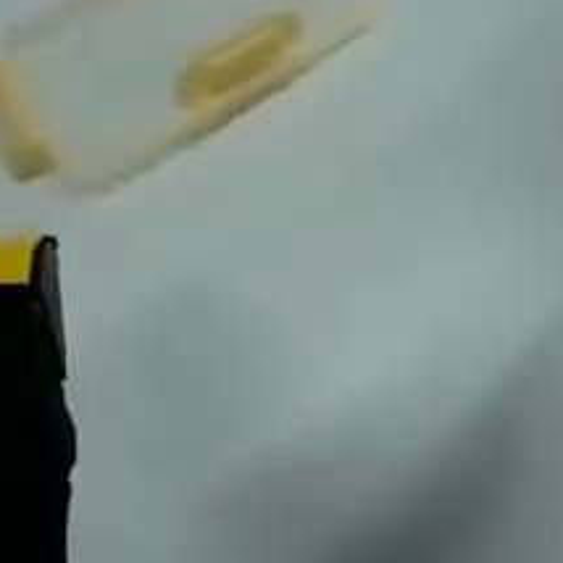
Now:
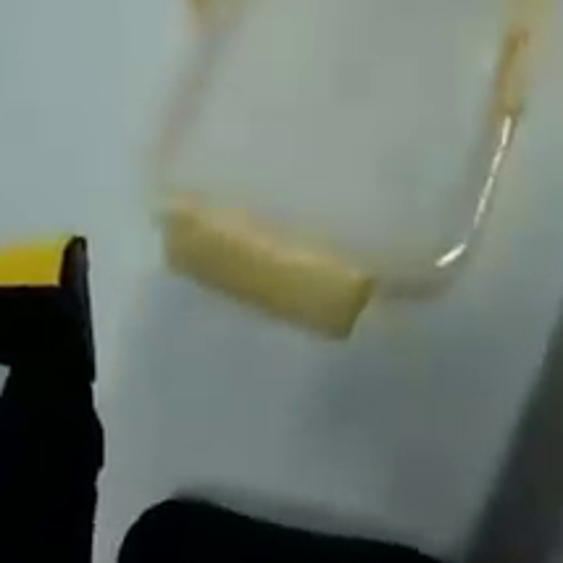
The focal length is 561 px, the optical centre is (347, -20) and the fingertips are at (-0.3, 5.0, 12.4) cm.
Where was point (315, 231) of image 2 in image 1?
[53, 128]
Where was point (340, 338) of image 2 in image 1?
[20, 184]
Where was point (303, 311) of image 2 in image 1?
[14, 159]
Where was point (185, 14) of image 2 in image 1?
out of view
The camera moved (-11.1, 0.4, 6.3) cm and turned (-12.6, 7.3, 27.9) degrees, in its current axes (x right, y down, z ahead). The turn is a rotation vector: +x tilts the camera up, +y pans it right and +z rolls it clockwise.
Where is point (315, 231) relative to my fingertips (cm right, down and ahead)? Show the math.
Match in image 1: (53, 128)
Lens distortion: too large to triangulate
Depth ≈ 14.9 cm
Right of the camera ≈ -0.9 cm
Down from the camera ≈ 7.2 cm
Offset = (right, down, depth) - fingertips = (-0.9, 7.2, 14.9) - (-0.3, 5.0, 12.4) = (-0.6, 2.2, 2.5) cm
If I closed now, would that point be between the fingertips? no
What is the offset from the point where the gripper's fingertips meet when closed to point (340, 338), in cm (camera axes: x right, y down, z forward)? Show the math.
Match in image 1: (20, 184)
Lens distortion: too large to triangulate
Depth ≈ 13.0 cm
Right of the camera ≈ -0.2 cm
Down from the camera ≈ 9.7 cm
Offset = (right, down, depth) - fingertips = (-0.2, 9.7, 13.0) - (-0.3, 5.0, 12.4) = (0.1, 4.7, 0.6) cm
If I closed now, would that point be between the fingertips? no
